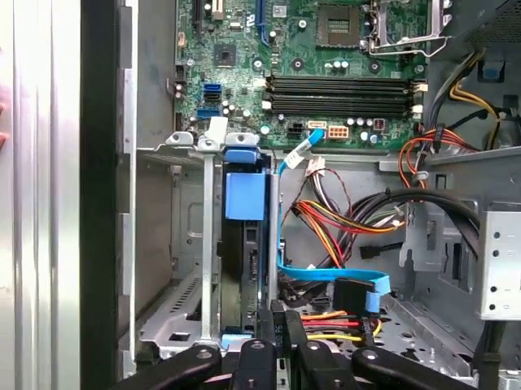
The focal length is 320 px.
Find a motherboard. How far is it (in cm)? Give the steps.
Pixel: (286, 68)
Edges: (175, 75), (424, 75)
Size in the image = 424 - 175 = 249 px
Real size ≈ 24.1 cm
Distance = focal length * real size / size in the image = 320 * 24.1 / 249 = 31.0 cm
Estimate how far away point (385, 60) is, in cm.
31.2
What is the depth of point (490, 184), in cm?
22.0
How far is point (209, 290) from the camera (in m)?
0.186
